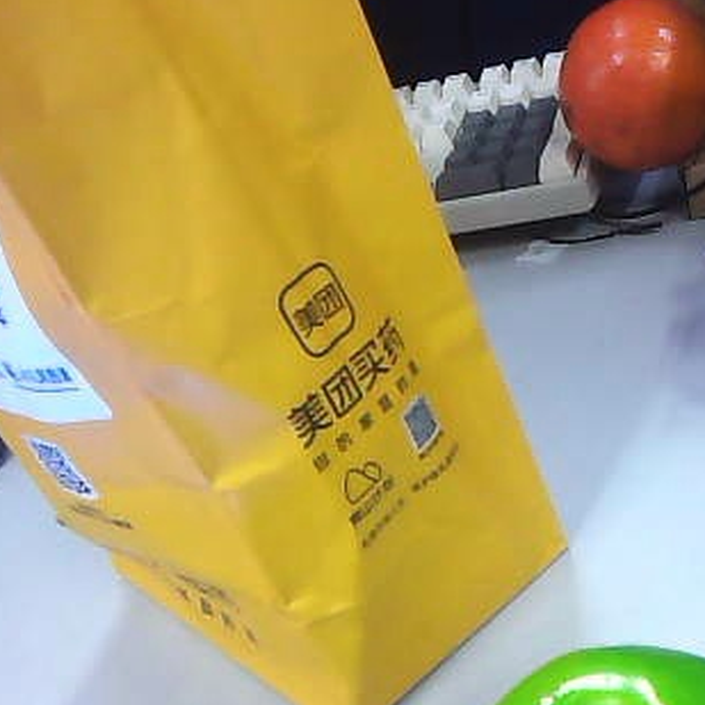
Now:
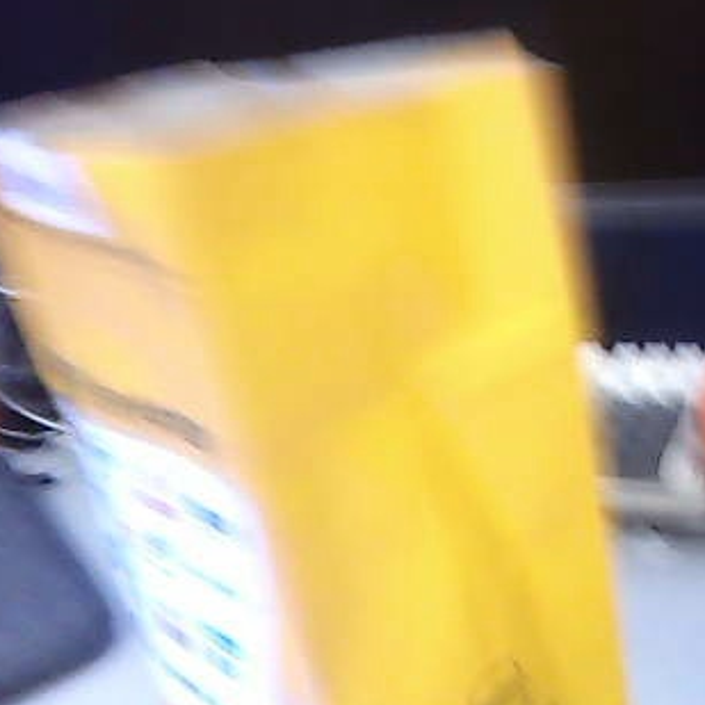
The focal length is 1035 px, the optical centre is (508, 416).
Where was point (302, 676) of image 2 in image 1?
[60, 283]
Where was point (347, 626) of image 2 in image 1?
[96, 217]
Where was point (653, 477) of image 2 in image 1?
[534, 184]
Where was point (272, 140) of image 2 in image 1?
out of view
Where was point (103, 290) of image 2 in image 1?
out of view
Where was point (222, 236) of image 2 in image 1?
out of view
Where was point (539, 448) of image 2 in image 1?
[294, 8]
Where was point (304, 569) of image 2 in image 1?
[18, 146]
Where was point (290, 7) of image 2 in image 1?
out of view
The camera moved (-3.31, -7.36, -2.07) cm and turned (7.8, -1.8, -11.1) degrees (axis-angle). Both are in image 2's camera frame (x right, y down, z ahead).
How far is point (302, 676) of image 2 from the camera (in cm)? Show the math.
Same point in image 1: (60, 283)
Lens distortion: small
With the camera's turn undone = (60, 283) rotated by (-7.8, 1.8, 11.1) degrees = (123, 346)
Parallax in y = 346 − 676 = -330 px
Pixels from centre = 346 − 416 = -70 px
Depth = (focal length × move down − pixels from centre × move ahead) / parallax = (1035 × (-7.36) − (-70) × (-2.07)) / (-330) = (-7617.6 − 144.9) / (-330) = -7762.5 / (-330) = 23.5 cm
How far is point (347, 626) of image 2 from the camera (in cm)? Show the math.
Same point in image 1: (96, 217)
Lens distortion: small
With the camera's turn undone = (96, 217) rotated by (-7.8, 1.8, 11.1) degrees = (172, 291)
Parallax in y = 291 − 626 = -335 px
Pixels from centre = 291 − 416 = -125 px
Depth = (focal length × move down − pixels from centre × move ahead) / parallax = (1035 × (-7.36) − (-125) × (-2.07)) / (-335) = (-7617.6 − 258.75) / (-335) = -7876.35 / (-335) = 23.5 cm
